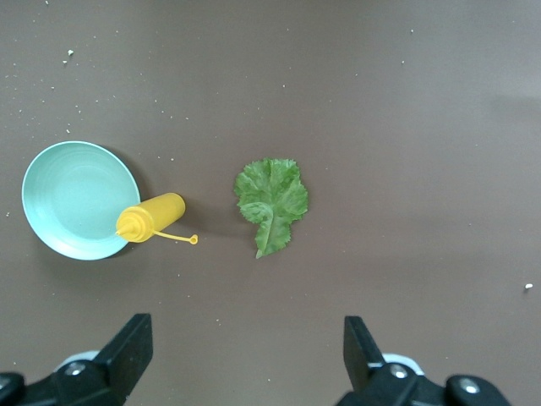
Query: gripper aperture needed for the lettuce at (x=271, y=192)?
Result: It's about 10.9 centimeters across.
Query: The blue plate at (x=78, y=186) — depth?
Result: Approximately 54.9 centimeters.
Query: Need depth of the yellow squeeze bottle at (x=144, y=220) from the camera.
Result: Looks like 40.8 centimeters.
